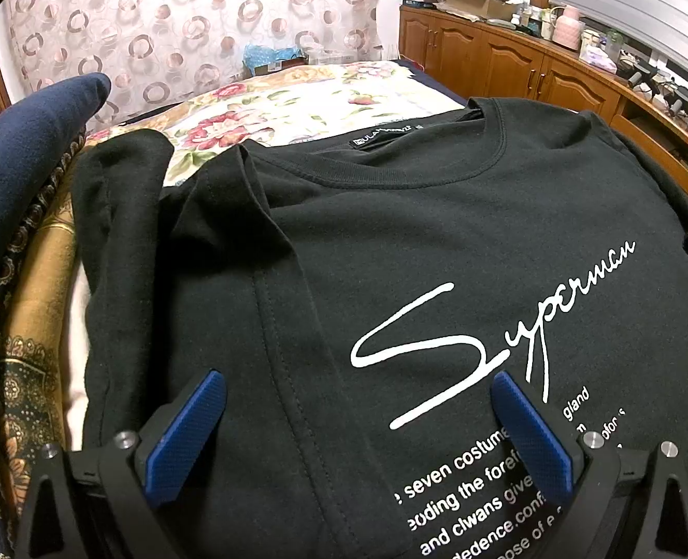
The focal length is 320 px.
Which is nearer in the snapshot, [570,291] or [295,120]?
[570,291]

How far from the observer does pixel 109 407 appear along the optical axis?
0.078 meters

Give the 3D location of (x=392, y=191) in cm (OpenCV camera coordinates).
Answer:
(2.6, -4.8, 16.9)

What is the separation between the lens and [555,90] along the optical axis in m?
0.917

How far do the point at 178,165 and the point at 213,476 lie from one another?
81.2 centimetres

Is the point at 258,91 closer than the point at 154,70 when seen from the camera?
Yes

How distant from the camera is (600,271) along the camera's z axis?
0.135m

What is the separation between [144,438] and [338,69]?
4.347 ft

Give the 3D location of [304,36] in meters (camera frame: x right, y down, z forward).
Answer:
(-0.252, -1.420, 1.452)

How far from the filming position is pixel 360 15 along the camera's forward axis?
1432 mm

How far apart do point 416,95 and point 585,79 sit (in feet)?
2.309

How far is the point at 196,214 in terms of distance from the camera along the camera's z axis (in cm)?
12.9

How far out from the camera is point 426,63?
62.56 inches

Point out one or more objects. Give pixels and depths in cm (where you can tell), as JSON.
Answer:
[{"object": "navy cushion", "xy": [15, 185]}, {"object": "floral bedspread", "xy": [269, 112], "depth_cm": 86.2}, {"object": "curtain", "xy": [181, 14]}]

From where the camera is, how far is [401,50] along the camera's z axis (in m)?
1.742

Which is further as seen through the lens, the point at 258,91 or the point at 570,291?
the point at 258,91

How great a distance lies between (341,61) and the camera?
64.70 inches

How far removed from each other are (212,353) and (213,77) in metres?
1.918
